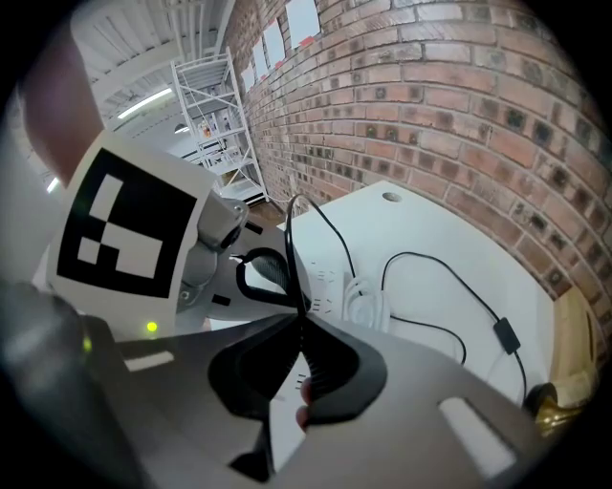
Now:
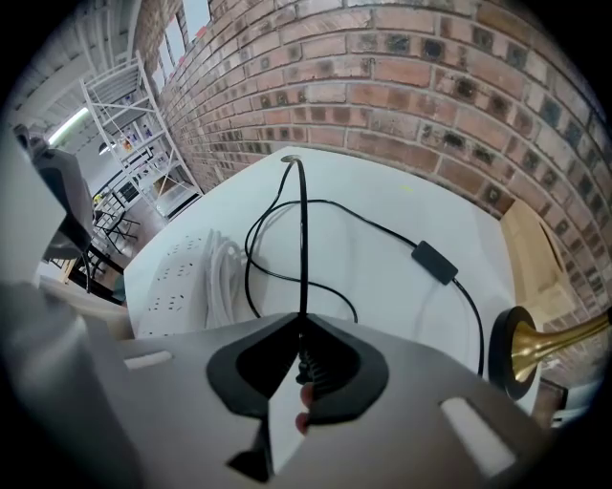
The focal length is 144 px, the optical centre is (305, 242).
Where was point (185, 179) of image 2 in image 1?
[253, 177]
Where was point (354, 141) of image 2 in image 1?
[453, 197]
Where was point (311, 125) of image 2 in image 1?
[415, 169]
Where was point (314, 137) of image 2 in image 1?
[414, 180]
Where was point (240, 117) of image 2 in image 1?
[337, 138]
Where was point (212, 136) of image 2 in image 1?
[298, 146]
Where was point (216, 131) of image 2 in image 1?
[304, 143]
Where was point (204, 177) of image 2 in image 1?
[274, 181]
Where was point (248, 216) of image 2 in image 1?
[365, 254]
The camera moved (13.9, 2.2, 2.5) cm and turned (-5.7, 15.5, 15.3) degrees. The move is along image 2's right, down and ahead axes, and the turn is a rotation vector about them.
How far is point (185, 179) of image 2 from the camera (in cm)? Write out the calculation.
Match in image 1: (253, 177)
Lens distortion: too large to triangulate
Depth by eye ≈ 160.1 cm
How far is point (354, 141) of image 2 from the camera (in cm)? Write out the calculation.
Match in image 1: (453, 197)
Lens distortion: too large to triangulate
Depth by eye ≈ 32.7 cm
